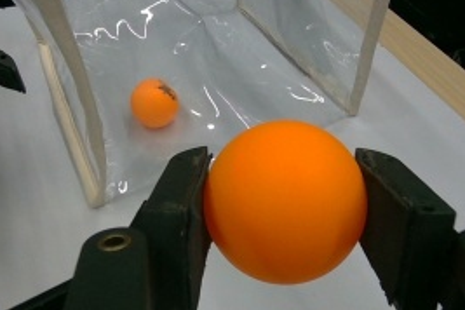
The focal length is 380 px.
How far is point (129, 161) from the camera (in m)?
0.30
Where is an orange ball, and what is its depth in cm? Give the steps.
Pixel: (154, 98)
Endpoints: (137, 85), (171, 120)
Span in the image = √((171 - 137)² + (120 - 85)²) = 49 px
Actual span ≈ 3.9 cm
Depth = focal length · actual span / span in the image = 380 · 3.9 / 49 = 30.2 cm
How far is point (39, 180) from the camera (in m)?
0.28
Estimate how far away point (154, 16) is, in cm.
41.1
